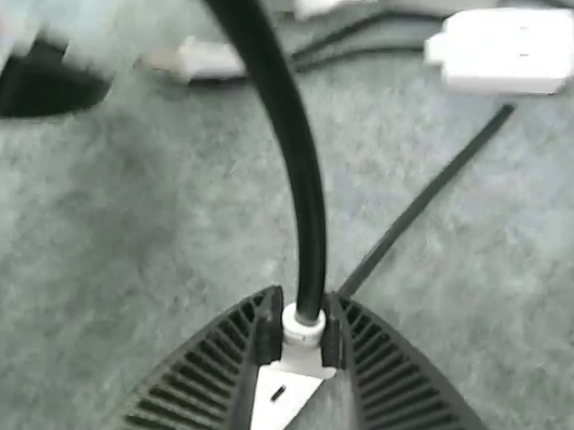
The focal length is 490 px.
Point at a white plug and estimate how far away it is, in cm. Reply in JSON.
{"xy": [492, 50], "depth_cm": 20.9}
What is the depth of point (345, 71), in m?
0.234
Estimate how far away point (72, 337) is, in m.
0.183
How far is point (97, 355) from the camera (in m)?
0.181
